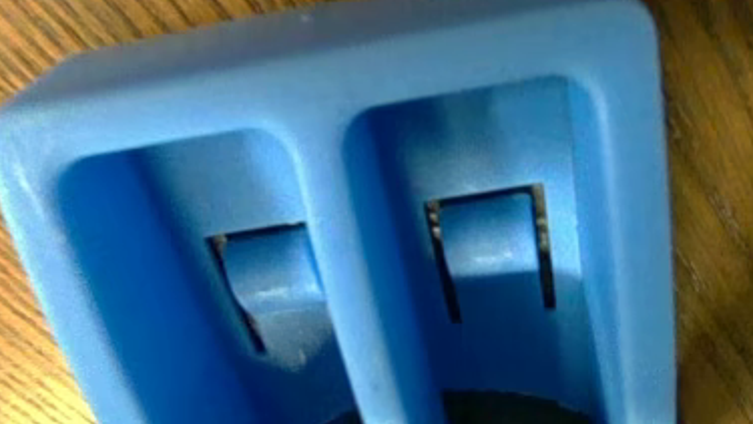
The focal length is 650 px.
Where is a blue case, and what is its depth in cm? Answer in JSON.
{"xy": [332, 193], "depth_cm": 5.1}
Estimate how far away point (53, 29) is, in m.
0.06
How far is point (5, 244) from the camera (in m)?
0.08
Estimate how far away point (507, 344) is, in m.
0.07
